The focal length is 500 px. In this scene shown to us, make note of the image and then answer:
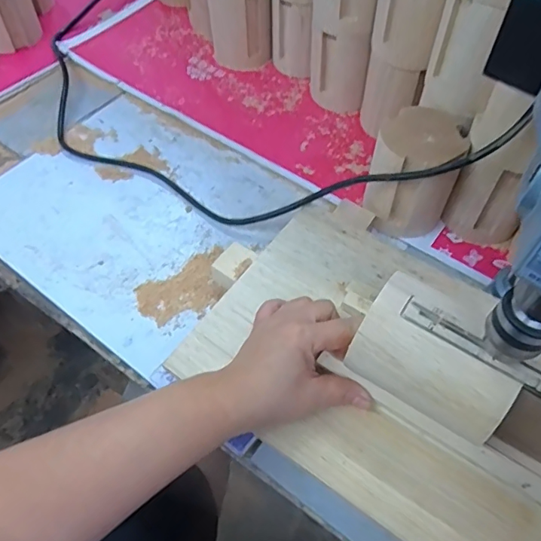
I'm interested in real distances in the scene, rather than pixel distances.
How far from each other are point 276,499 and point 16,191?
0.768 m

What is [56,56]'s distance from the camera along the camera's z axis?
0.675 meters

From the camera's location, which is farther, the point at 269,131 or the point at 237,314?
the point at 269,131

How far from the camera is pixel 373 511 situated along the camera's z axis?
339 mm

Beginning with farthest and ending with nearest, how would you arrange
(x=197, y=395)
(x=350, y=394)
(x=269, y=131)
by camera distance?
(x=269, y=131)
(x=350, y=394)
(x=197, y=395)

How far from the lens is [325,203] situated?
0.490 meters

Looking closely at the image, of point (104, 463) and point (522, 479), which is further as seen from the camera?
point (522, 479)

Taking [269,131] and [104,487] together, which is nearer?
[104,487]

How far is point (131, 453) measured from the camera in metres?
0.296

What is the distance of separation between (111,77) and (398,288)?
1.647 feet

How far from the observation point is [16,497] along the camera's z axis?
0.268 metres

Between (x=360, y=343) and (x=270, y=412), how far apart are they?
0.249ft

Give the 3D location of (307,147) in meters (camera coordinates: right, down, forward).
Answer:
(0.042, -0.143, 0.583)

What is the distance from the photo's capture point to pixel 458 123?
1.501ft

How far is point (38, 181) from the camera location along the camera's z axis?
554 mm

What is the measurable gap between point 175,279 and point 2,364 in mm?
899

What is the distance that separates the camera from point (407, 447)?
35.6 cm

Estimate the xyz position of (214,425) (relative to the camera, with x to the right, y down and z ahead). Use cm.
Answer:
(-3.6, 9.9, 32.0)

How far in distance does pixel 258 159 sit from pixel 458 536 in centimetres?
41.1

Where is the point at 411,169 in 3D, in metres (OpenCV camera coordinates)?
(0.122, -0.087, 0.434)

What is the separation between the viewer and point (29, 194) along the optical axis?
53.9 cm

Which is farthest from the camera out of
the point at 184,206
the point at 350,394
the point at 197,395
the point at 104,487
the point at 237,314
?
the point at 184,206

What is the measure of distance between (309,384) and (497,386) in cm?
11.8
